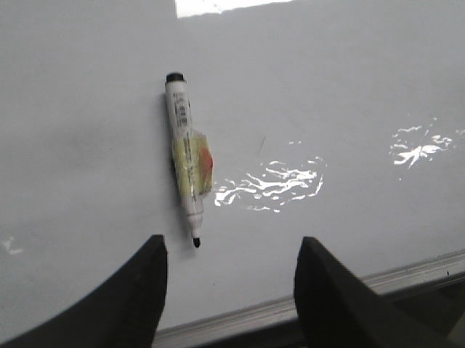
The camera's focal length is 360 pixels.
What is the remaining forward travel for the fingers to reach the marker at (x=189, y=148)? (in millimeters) 134
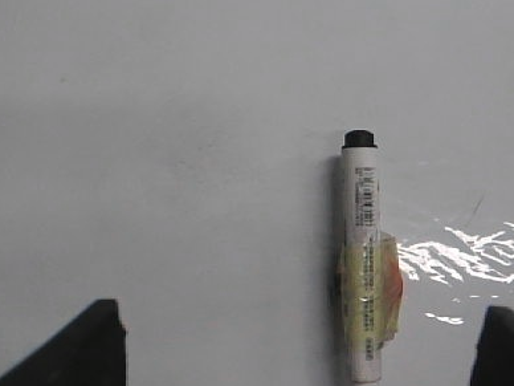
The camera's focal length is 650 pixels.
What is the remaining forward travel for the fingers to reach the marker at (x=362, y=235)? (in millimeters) 145
